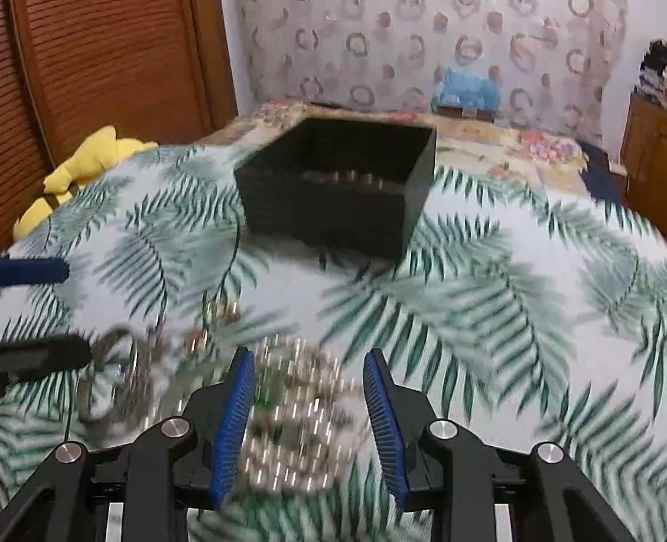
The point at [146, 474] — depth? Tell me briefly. Roughly 57 mm.
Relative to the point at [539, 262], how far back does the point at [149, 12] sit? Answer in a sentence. It's 665 mm farther away.
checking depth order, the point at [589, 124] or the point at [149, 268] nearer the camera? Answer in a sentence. The point at [149, 268] is in front.
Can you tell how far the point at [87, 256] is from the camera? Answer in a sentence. It's about 286 mm away.
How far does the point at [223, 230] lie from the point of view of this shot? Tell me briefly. Looks like 296 mm.
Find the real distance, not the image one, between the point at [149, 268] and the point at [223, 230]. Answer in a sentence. That's roughly 70 mm.
